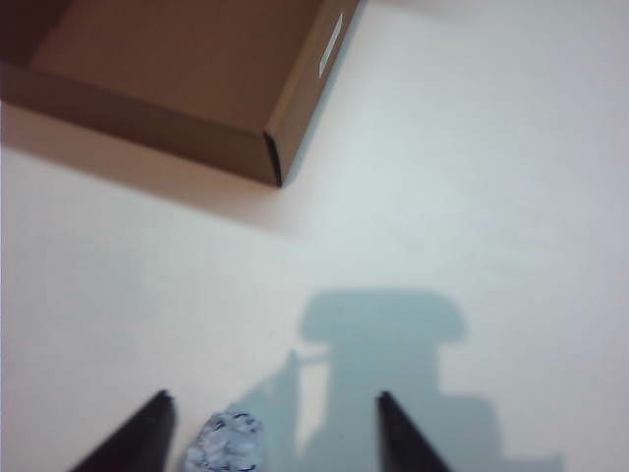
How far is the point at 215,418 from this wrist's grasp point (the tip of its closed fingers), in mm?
142

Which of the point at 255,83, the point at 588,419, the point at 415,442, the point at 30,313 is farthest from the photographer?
the point at 255,83

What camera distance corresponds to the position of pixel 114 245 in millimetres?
267

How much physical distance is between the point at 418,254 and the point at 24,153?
25.7 cm

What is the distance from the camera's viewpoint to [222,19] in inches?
12.60

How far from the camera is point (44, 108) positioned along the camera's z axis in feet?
0.91

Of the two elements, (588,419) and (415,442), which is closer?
(415,442)

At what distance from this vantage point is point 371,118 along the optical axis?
0.29m

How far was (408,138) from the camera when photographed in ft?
0.94

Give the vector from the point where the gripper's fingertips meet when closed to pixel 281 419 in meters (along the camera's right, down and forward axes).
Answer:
(-0.011, 0.060, 0.139)

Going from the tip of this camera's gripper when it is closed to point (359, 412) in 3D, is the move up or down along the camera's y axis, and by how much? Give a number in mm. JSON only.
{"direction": "down", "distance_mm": 56}

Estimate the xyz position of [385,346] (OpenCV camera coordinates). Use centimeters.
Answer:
(3.6, 6.2, 24.6)

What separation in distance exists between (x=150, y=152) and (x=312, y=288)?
13.6 centimetres

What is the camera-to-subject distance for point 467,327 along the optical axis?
24.8 cm

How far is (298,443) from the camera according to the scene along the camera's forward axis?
0.757ft

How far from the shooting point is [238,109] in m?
0.29

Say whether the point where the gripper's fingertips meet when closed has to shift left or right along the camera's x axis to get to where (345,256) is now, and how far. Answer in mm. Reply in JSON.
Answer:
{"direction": "right", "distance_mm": 24}

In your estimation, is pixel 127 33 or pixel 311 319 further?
pixel 127 33

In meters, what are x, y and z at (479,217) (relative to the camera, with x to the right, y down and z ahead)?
(0.095, -0.010, 0.269)

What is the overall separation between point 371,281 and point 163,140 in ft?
0.48

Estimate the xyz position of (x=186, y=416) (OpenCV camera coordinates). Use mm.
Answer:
(-70, 96, 236)

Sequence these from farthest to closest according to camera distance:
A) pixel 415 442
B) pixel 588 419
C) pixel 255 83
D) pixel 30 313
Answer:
pixel 255 83
pixel 30 313
pixel 588 419
pixel 415 442

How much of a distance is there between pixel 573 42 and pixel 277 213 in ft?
0.77

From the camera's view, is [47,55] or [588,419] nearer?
[588,419]

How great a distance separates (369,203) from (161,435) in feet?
0.67

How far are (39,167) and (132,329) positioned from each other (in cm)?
12.5

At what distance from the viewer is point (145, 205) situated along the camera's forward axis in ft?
0.90
